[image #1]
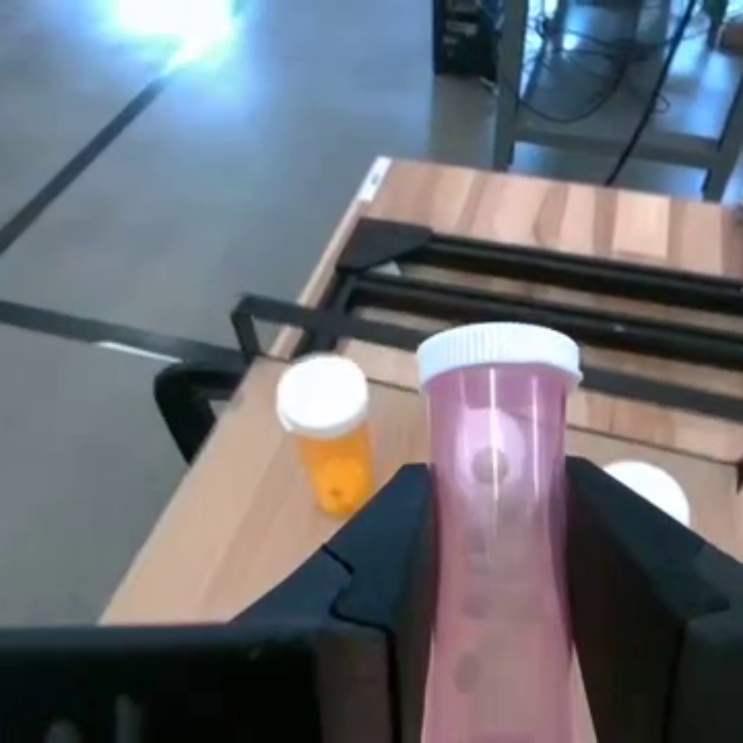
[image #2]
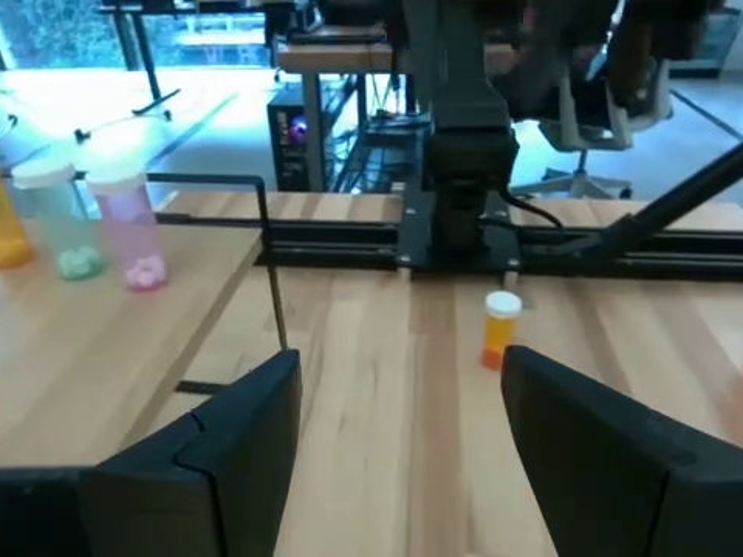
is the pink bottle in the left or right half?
Left.

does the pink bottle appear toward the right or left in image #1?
Right.

